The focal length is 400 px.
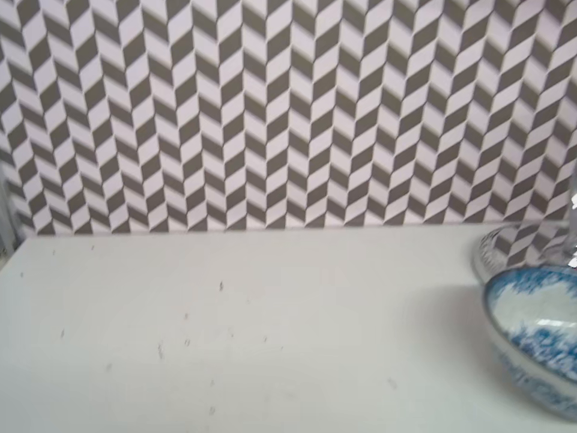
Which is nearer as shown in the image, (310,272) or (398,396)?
(398,396)

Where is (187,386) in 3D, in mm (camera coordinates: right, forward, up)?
(-75, 283, -117)

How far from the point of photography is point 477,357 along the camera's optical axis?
0.332 meters

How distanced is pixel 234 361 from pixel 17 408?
16.0cm

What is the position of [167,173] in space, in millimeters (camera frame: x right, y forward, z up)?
(-146, 470, 47)

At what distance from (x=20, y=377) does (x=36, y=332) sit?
4.8 cm

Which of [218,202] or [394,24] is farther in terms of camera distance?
[218,202]

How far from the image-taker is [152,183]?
1.552ft

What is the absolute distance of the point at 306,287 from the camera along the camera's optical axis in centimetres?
39.2

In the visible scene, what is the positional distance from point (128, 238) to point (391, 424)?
0.321 metres

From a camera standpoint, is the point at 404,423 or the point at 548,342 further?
the point at 548,342

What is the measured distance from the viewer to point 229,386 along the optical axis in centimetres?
28.6

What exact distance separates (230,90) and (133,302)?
23.6cm

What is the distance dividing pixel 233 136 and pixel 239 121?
1.7cm

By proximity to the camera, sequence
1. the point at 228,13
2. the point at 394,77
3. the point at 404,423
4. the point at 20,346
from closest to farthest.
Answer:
1. the point at 404,423
2. the point at 20,346
3. the point at 228,13
4. the point at 394,77

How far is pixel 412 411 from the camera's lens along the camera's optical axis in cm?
28.4

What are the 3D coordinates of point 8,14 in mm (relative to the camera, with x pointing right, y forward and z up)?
(-286, 376, 194)

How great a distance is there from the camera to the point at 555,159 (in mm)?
529

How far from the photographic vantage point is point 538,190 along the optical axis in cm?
54.2

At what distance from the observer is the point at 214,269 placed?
407 millimetres

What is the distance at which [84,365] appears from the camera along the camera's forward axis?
29.0cm

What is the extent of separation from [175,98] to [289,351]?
0.915ft

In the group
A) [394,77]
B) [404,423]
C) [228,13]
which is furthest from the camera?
[394,77]
